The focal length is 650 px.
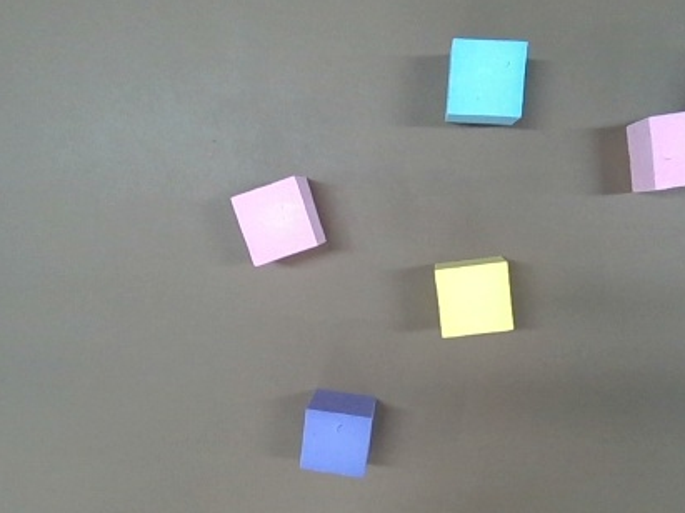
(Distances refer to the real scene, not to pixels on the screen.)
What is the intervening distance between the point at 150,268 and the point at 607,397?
1.520ft

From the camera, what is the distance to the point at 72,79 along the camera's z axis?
0.639 metres

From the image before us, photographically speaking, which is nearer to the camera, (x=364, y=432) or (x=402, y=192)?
(x=364, y=432)

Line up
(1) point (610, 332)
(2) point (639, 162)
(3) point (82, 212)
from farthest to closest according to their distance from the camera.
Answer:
(3) point (82, 212) → (1) point (610, 332) → (2) point (639, 162)

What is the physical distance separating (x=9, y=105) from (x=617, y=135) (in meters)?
0.571

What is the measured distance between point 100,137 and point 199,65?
0.117m

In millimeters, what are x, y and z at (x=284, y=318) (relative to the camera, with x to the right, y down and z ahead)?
(-57, 62, 635)

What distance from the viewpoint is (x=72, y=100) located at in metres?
0.640

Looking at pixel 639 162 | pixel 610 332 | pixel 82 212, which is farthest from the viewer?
pixel 82 212

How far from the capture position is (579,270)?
596mm

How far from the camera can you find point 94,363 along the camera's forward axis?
0.662 meters

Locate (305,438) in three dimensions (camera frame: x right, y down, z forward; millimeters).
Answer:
(-33, 167, 580)

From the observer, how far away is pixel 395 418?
63.0 centimetres

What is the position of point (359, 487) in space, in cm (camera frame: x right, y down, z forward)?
(1.7, 23.6, 64.2)

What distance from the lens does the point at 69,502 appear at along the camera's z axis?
2.228 feet

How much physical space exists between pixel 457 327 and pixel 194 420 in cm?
29.1

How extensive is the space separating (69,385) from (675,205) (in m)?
0.619

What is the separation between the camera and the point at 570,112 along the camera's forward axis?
586 millimetres

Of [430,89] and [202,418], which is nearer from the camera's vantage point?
[430,89]

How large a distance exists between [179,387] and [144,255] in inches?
5.35

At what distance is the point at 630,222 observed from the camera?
23.11 inches

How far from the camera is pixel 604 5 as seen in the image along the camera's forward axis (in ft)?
1.889

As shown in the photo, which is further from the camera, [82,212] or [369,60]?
[82,212]
